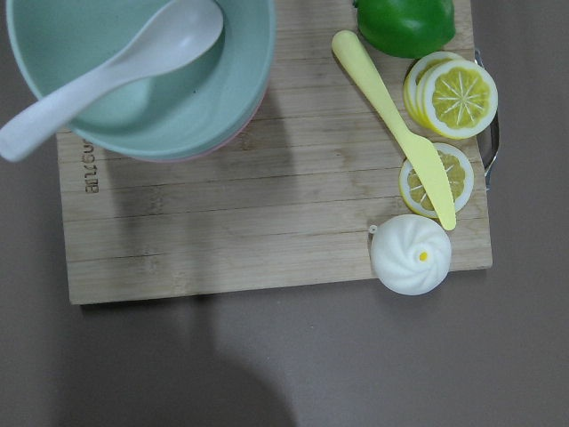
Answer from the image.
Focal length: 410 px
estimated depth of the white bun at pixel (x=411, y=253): 11.3 inches
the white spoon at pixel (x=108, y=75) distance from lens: 8.8 inches
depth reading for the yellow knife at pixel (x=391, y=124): 12.5 inches
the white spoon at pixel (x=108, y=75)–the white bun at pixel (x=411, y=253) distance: 8.7 inches
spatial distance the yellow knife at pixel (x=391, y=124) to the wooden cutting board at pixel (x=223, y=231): 6.1 inches
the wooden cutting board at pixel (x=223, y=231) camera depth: 12.5 inches
